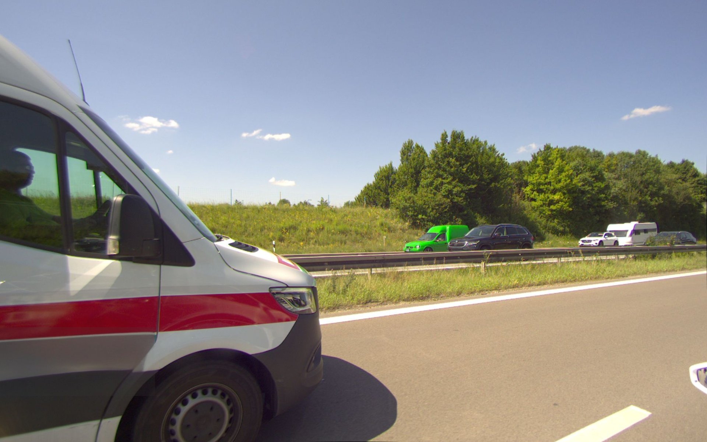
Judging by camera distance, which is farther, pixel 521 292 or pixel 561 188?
pixel 561 188

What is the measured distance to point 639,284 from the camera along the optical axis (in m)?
9.38

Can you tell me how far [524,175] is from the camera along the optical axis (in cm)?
5406

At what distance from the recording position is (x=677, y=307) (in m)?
6.70

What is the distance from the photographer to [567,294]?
791 centimetres

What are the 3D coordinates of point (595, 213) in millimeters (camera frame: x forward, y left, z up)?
(55307, -36523, 1563)

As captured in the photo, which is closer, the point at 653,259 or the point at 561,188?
the point at 653,259

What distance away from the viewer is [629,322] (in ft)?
18.3

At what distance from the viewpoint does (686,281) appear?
10109 mm

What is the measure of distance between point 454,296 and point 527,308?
4.64ft

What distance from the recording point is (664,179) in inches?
2611

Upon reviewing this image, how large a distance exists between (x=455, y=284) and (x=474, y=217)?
35844 millimetres

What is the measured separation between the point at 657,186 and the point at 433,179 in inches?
1753

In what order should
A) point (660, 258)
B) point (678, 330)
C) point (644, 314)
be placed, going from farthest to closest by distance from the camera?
point (660, 258)
point (644, 314)
point (678, 330)

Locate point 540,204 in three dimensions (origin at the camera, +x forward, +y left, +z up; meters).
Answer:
(50.88, -25.81, 2.64)

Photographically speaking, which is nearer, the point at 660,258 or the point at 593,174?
the point at 660,258

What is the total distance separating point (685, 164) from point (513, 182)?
39619mm

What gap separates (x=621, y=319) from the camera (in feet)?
19.0

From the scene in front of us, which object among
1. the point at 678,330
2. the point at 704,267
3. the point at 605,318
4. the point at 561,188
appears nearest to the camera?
the point at 678,330

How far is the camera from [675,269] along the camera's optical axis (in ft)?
41.5

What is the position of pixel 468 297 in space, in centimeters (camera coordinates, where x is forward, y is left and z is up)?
(728, -226, -143)

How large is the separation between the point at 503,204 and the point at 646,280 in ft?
117

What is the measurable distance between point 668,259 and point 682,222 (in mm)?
77308
